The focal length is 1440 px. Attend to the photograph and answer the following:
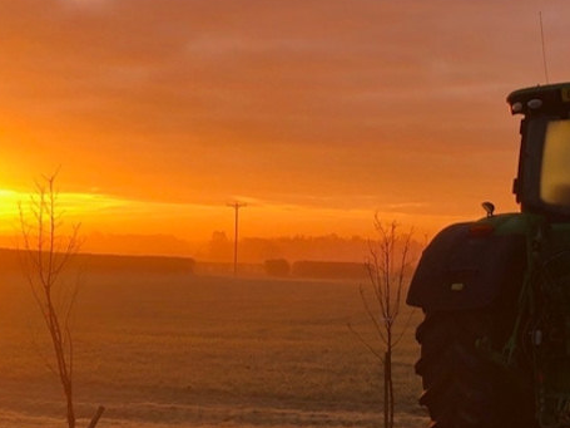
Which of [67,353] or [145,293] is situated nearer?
[67,353]

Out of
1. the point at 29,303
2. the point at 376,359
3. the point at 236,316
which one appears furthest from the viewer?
the point at 29,303

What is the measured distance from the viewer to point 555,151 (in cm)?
1135

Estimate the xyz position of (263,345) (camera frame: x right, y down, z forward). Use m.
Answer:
(-0.51, 3.23, 35.36)

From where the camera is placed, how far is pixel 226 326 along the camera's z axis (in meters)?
44.3

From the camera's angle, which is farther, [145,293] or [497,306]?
[145,293]

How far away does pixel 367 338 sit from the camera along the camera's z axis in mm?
39027

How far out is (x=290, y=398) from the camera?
75.5 feet

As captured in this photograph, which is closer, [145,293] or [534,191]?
[534,191]

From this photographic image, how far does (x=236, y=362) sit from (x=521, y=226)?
64.5 ft

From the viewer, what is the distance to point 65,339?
3853 centimetres

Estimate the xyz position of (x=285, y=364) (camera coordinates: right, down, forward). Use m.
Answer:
(0.01, 3.07, 29.40)

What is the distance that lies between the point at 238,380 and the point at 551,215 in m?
15.4

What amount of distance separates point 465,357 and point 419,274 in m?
0.75

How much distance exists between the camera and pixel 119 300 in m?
61.4

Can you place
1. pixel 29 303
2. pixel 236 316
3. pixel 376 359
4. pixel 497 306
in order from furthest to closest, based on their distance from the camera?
pixel 29 303 → pixel 236 316 → pixel 376 359 → pixel 497 306

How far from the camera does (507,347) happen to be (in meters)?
10.6

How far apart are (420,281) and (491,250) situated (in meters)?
0.59

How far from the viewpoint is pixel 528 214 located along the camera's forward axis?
11.4 m

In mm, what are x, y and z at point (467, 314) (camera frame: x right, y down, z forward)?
(1370, 750, 10682)

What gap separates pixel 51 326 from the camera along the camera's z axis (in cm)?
1326

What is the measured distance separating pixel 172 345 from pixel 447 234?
24.9 metres

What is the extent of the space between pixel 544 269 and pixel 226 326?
1327 inches
